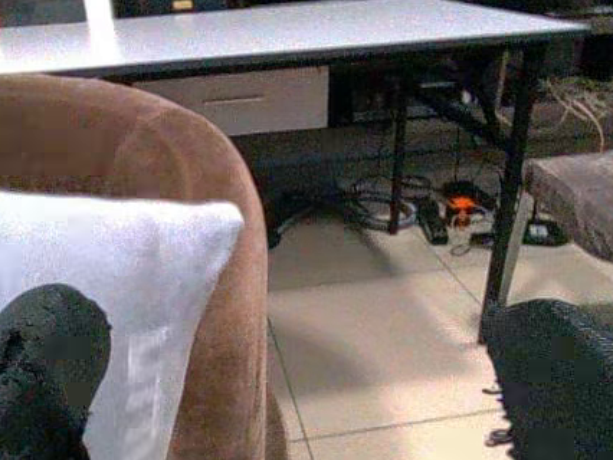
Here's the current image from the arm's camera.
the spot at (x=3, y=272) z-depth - 12.4 inches
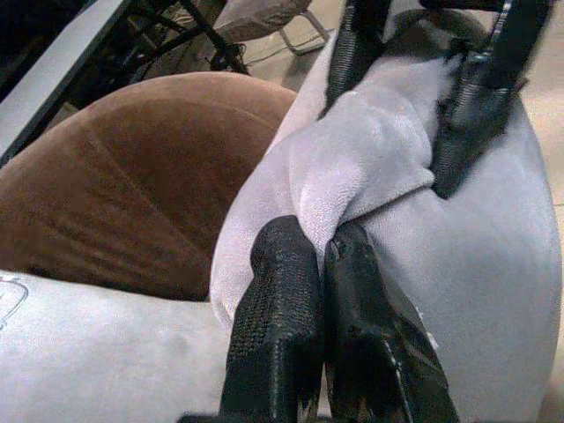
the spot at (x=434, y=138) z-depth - 4.9 inches
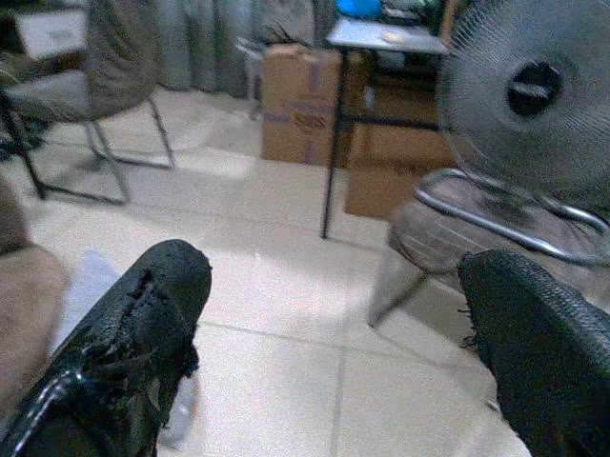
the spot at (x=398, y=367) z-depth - 39.9 inches
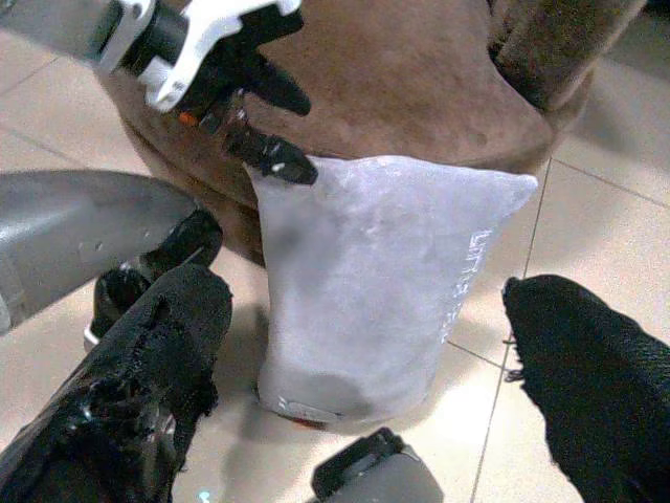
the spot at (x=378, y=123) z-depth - 16.9 inches
